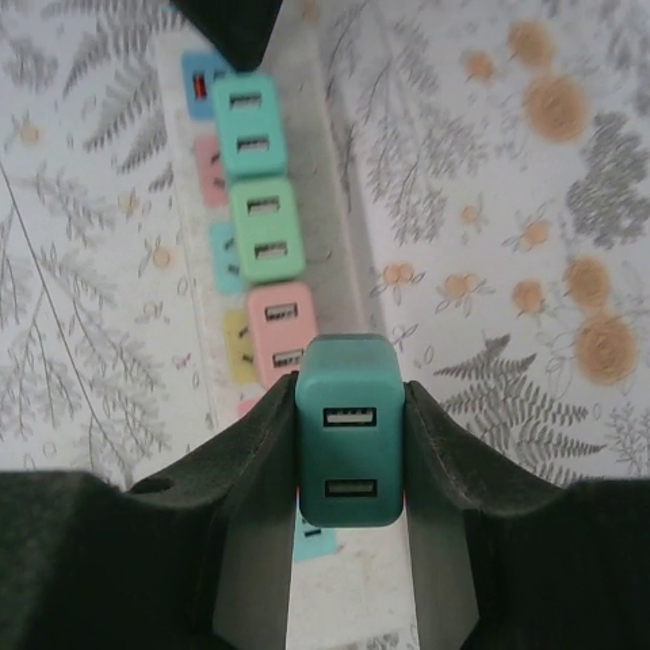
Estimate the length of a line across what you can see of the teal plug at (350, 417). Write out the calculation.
Real size ≈ 4.9 cm
Edge pixels: (350, 335), (350, 526)
Size in the image = 526 - 335 = 191 px
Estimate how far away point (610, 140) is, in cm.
32.5
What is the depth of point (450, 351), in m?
0.295
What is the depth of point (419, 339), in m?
0.292
